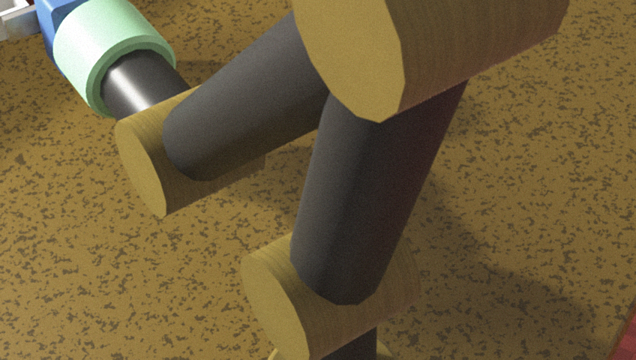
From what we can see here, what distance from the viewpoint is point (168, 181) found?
581 mm

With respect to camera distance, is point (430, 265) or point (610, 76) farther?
point (610, 76)

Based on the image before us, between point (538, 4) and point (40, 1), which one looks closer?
point (538, 4)

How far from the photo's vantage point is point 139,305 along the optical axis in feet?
2.177

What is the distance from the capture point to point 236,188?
736 mm

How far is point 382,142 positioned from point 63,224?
0.398 m

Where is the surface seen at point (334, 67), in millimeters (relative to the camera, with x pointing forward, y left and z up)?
(343, -5, 37)

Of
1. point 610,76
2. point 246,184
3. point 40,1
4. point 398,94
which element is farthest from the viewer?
point 610,76

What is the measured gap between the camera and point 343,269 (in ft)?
1.503

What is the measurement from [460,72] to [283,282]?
0.186 metres

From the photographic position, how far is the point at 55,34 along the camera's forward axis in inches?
26.31

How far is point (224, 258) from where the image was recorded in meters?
0.690

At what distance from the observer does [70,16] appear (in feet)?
2.149

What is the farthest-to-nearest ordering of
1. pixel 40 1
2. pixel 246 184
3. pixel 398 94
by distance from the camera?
pixel 246 184, pixel 40 1, pixel 398 94

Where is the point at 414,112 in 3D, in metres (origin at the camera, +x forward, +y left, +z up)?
(0.356, -0.033, 0.023)

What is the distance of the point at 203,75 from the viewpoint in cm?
82.7

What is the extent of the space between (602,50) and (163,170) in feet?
1.362

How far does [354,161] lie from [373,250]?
6.8cm

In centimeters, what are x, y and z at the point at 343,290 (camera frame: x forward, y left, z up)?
(47.5, -1.1, -5.0)

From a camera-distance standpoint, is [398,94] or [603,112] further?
[603,112]

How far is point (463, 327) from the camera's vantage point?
0.644m

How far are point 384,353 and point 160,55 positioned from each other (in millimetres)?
230

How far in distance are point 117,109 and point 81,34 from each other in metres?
0.056
